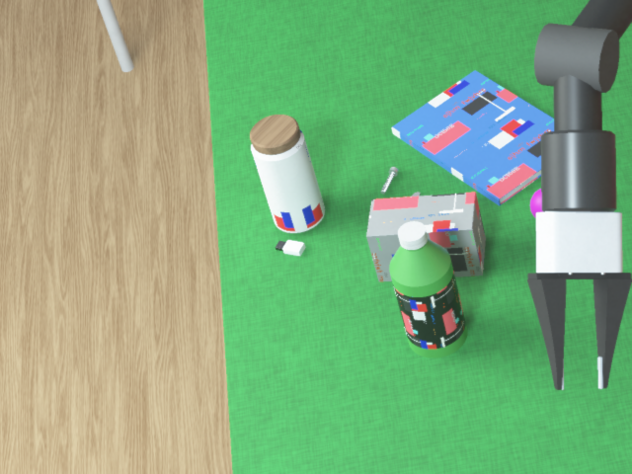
Let me know the depth of the box at (441, 223). Answer in a sentence. The camera's distance to the box at (441, 223) comes out to 218 cm.
Quick sanity check: point (613, 281) more than 100 cm out from the camera? (Y/N) Y
what is distance of the USB stick at (290, 247) to the camera
Answer in a sentence. The z-distance from the camera to the USB stick at (290, 247) is 231 cm.
Who is nearer to the camera, point (27, 61) or point (583, 122)? Answer in a sentence. Of point (27, 61) and point (583, 122), the camera is closer to point (583, 122).
How much distance separates the camera from point (617, 222)? Tell me briefly. The camera is separated from point (617, 222) by 179 cm.
camera to the book at (480, 136) distance pls
Answer in a sentence. Judging by eye, the book at (480, 136) is 237 cm from the camera.
